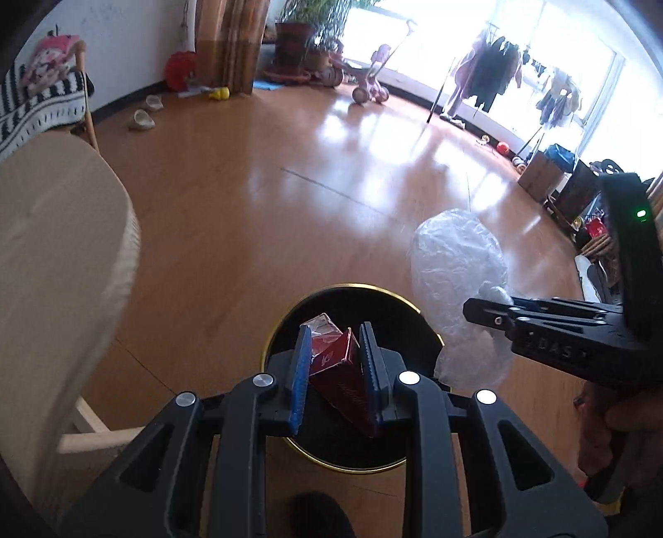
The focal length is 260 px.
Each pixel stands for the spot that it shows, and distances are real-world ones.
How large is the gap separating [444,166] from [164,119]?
1.696 meters

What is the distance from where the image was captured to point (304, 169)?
94.6 cm

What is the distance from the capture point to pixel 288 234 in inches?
28.47

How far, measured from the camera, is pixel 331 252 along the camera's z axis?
0.723 m

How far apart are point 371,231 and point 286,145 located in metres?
0.594

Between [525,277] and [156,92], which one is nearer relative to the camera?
[525,277]

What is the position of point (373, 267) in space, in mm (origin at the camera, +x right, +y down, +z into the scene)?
(119, -4, 729)

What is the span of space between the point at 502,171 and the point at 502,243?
1.267m

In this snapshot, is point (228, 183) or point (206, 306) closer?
point (206, 306)

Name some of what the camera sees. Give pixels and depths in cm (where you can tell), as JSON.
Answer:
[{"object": "red packet", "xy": [341, 373], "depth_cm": 10.2}, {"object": "black bin", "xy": [285, 326], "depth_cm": 30.0}, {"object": "wooden table", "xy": [53, 257]}]

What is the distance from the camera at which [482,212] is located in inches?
45.11

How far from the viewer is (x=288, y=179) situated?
2.907ft

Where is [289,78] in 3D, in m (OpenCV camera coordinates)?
(-0.368, -1.597, 1.680)

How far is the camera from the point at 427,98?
2.273 metres

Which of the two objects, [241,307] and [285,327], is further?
[241,307]

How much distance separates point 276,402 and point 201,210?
0.779 metres

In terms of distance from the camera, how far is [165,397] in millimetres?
390

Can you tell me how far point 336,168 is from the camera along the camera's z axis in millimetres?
1005
